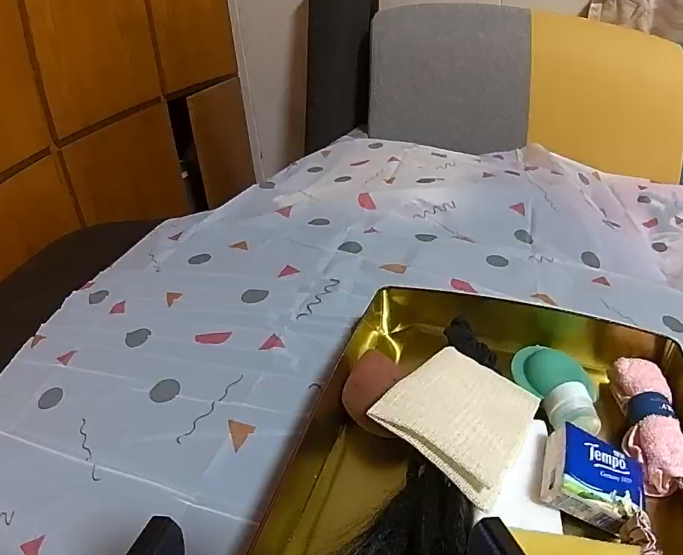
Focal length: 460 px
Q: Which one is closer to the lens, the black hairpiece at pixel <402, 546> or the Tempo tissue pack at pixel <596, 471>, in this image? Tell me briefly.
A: I'd say the black hairpiece.
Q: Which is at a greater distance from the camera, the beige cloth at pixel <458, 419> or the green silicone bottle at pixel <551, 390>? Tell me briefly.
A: The green silicone bottle is the farther one.
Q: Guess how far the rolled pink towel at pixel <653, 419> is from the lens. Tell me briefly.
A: That's 26.4 cm.
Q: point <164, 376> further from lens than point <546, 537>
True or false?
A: true
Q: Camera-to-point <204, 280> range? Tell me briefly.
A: 54.0 cm.
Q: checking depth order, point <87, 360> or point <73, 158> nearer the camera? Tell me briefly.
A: Point <87, 360> is closer to the camera.
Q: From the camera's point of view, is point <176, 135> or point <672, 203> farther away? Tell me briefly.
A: Point <176, 135> is further.
